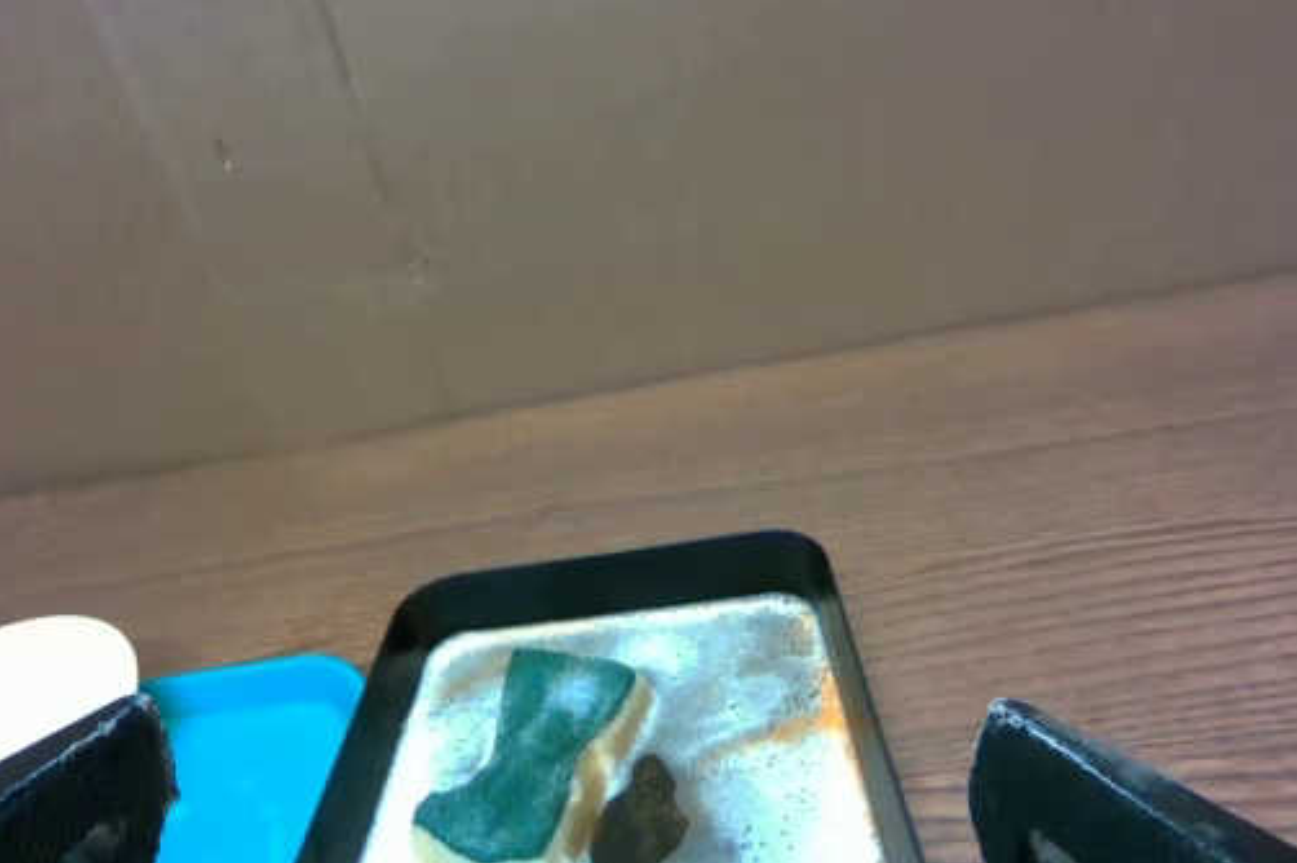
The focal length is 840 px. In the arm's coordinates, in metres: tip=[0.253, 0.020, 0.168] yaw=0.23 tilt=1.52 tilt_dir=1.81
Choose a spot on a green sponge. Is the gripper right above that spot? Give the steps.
Green sponge: pixel (520, 735)
Going straight down, the gripper lands: below the picture
Offset right in the picture ~ -0.051 m
Offset up in the picture ~ 0.146 m
Picture right, in the arm's axes = (cos(yaw), sin(yaw)) = (cos(0.23), sin(0.23)) = (0.974, 0.228)
Picture up, in the arm's axes = (-sin(yaw), cos(yaw)) = (-0.228, 0.974)
Move = offset right * picture right + offset up * picture up = -0.051 * (0.974, 0.228) + 0.146 * (-0.228, 0.974) = (-0.083, 0.131) m
Goal = tip + move = (0.253, 0.020) + (-0.083, 0.131) = (0.170, 0.151) m
Length of the move = sqrt((-0.083)**2 + 0.131**2) = 0.155 m
Lined up (within 0.02 m)? 0.155 >= 0.02, so no
